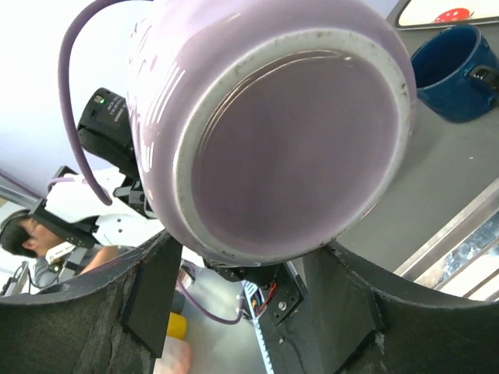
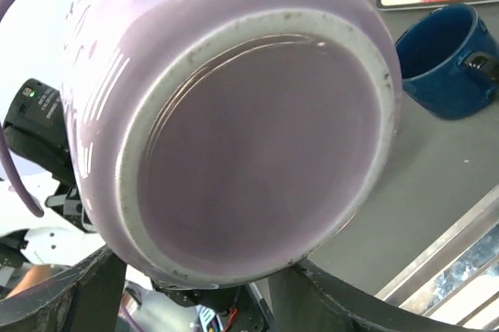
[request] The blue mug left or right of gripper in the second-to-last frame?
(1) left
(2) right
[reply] (2)
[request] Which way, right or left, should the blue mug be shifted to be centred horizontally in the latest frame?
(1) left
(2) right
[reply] (1)
